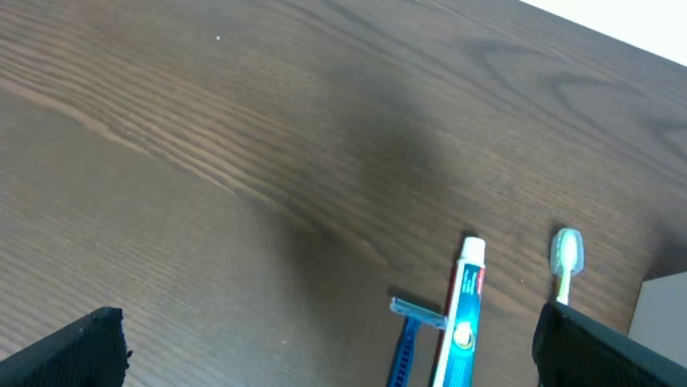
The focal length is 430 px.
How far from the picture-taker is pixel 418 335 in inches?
13.07

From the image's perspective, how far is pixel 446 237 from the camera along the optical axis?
367 mm

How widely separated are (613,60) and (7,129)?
23.56 inches

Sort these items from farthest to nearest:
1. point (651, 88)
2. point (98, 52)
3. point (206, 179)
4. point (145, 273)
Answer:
point (651, 88)
point (98, 52)
point (206, 179)
point (145, 273)

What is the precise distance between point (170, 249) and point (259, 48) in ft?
0.69

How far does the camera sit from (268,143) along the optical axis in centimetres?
37.5

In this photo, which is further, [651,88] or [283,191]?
[651,88]

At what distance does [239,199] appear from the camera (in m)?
0.35

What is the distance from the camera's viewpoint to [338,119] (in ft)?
1.30

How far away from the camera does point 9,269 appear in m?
0.30

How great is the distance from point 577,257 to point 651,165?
154mm

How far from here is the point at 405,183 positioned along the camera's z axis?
1.246 ft

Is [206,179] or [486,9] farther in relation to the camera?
[486,9]

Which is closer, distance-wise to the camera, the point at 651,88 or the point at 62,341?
the point at 62,341

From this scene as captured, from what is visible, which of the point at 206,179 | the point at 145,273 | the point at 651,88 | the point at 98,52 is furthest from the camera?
the point at 651,88

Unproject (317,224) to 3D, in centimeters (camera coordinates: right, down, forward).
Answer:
(-2.2, 2.5, 35.4)

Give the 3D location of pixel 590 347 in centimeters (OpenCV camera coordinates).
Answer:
(4.4, 2.7, 7.9)

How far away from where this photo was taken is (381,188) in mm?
375

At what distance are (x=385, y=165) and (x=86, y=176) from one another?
251 mm

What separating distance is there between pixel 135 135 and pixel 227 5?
16.8cm

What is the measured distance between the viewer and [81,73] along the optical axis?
0.37 metres

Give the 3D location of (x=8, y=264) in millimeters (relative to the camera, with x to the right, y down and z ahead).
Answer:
(-248, 53, 306)

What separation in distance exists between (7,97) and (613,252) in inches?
21.44
